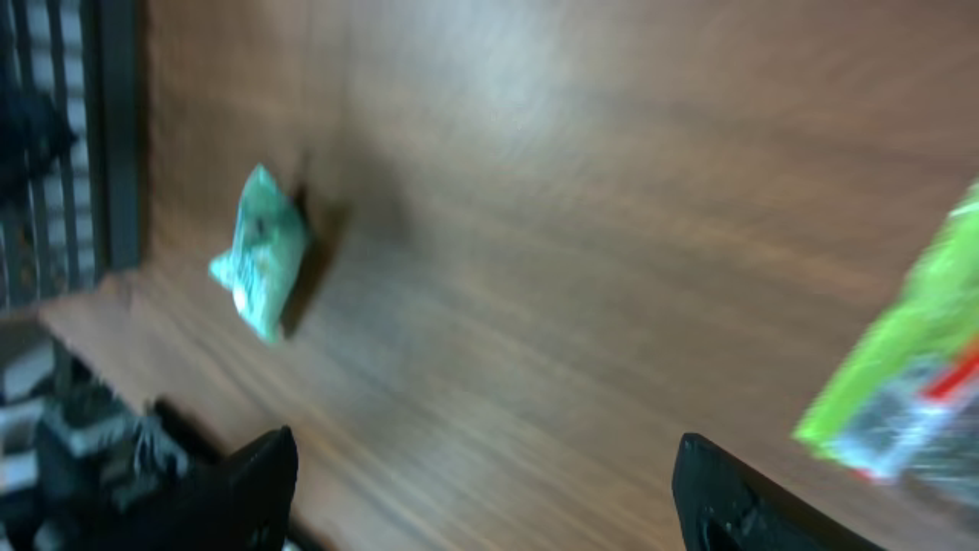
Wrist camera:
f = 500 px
In the left-right direction, how far is the teal packet at (256, 268) from the fingers? Reply in plain English. -> Roughly 16.1 cm to the left for the teal packet at (256, 268).
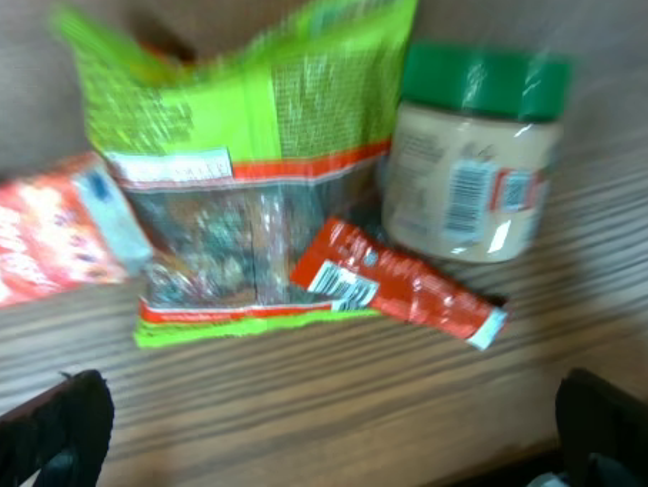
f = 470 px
In the left-right direction, how far is the green ribbed lid at (501, 82) from the fingers? Reply in plain English. -> Roughly 5.9 cm to the right for the green ribbed lid at (501, 82).
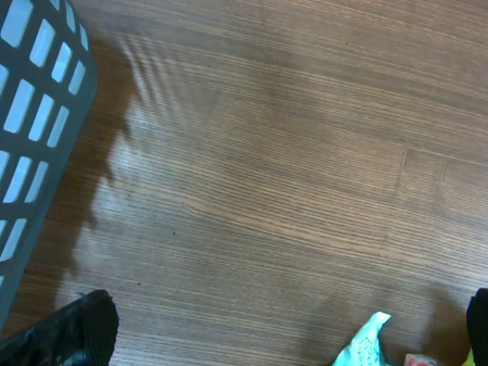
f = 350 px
In the left-right direction, how far is the pale green packet at (360, 362) from the fingers? Reply in plain English. -> Roughly 4.7 cm to the right for the pale green packet at (360, 362).
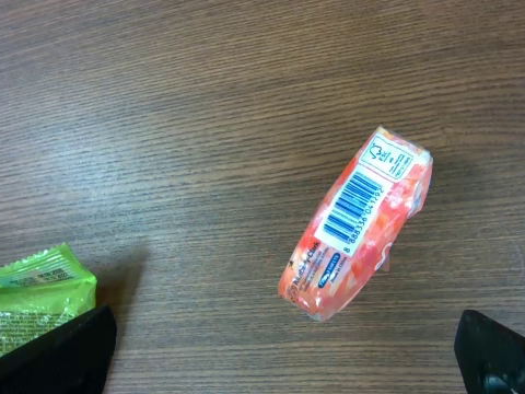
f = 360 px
In the left-right direction, how far is the packet at (377, 193) from the fingers? Tell me briefly. -> Roughly 3.3 cm to the right for the packet at (377, 193).
